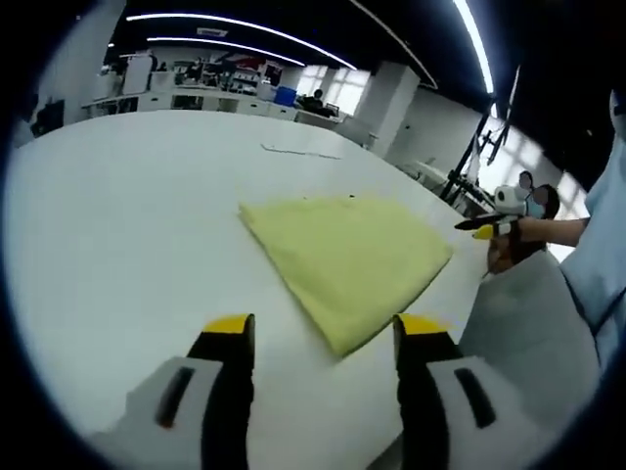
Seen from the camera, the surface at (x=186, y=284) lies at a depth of 16 cm.
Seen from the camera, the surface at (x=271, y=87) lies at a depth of 230 cm.
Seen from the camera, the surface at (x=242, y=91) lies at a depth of 492 cm.
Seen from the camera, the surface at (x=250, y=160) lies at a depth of 42 cm.
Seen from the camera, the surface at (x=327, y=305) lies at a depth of 19 cm.
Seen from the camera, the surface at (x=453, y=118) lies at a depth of 348 cm.
